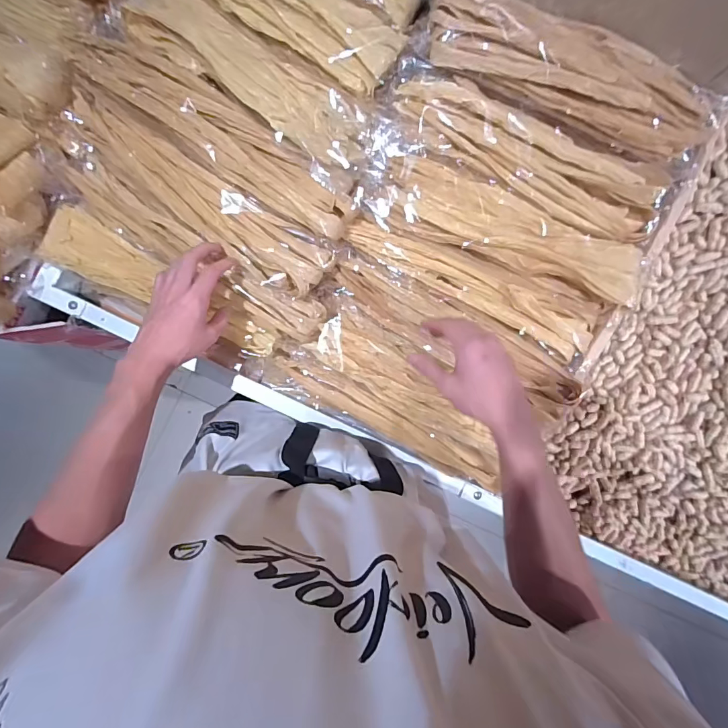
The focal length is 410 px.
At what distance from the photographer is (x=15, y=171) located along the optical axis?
20.89 inches

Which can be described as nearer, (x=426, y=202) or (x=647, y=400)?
(x=426, y=202)

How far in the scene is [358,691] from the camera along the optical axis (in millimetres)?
179

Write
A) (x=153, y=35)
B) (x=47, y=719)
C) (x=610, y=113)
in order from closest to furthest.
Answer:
(x=47, y=719), (x=610, y=113), (x=153, y=35)

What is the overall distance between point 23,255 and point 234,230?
324mm

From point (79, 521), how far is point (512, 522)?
0.415 meters

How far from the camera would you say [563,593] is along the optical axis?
39.9 centimetres

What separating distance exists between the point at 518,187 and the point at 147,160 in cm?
47.4

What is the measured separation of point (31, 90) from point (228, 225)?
297 millimetres

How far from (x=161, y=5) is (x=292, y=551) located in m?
0.633

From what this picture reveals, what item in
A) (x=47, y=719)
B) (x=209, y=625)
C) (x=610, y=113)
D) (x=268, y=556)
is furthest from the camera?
(x=610, y=113)

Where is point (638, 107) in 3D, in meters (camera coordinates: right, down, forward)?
(0.315, -0.294, 0.469)

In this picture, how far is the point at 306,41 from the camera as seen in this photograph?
51.1 cm

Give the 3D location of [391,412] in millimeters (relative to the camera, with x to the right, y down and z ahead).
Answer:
(39, 69, 588)

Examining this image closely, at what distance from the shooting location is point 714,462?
2.247 ft

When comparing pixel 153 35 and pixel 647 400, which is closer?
pixel 153 35

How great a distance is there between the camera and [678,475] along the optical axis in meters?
0.703

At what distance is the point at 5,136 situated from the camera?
0.525 metres

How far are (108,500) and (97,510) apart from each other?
13 millimetres

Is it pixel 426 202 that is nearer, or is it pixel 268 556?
pixel 268 556

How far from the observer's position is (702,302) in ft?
2.080

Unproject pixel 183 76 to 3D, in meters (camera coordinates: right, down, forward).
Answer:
(-0.225, -0.357, 0.516)

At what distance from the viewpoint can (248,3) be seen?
0.504 metres
